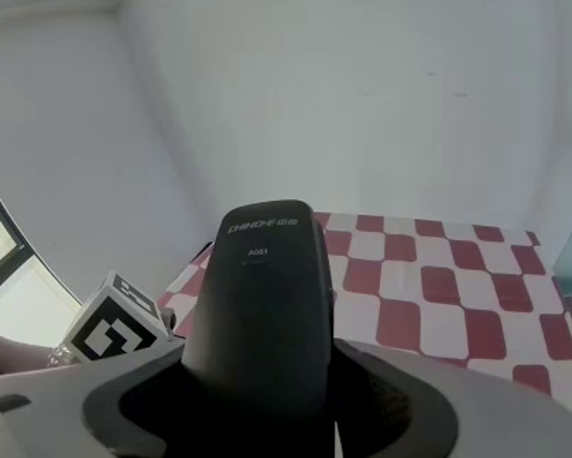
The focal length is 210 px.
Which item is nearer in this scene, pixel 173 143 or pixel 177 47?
pixel 177 47

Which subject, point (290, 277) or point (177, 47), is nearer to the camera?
point (290, 277)

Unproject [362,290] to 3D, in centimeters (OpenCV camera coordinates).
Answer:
(13.4, 10.6, 35.8)

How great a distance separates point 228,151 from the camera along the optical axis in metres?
1.176

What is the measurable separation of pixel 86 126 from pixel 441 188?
181.4 cm

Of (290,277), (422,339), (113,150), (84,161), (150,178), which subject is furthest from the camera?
(150,178)

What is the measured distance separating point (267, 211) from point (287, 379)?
7.7cm

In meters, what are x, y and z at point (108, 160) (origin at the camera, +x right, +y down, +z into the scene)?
(-0.984, -0.396, 0.934)

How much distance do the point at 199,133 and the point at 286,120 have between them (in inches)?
21.67

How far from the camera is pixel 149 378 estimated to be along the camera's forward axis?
55 mm

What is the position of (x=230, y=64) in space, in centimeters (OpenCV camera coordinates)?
(-24.7, -79.5, 86.1)

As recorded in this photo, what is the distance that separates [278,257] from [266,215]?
0.025m

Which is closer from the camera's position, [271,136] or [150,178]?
[271,136]

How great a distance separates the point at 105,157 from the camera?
917 mm

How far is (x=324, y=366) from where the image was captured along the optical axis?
6.9cm

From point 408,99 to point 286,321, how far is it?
1001mm

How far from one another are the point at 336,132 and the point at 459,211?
71.3 cm

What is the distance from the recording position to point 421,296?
320 mm

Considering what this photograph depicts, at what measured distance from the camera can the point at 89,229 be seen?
2.823 ft

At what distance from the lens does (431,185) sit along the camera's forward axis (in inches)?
35.74

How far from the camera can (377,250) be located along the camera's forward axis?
16.76 inches

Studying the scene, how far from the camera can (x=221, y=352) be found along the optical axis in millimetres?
72

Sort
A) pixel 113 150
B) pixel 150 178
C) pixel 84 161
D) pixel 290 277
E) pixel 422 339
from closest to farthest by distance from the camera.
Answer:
pixel 290 277, pixel 422 339, pixel 84 161, pixel 113 150, pixel 150 178
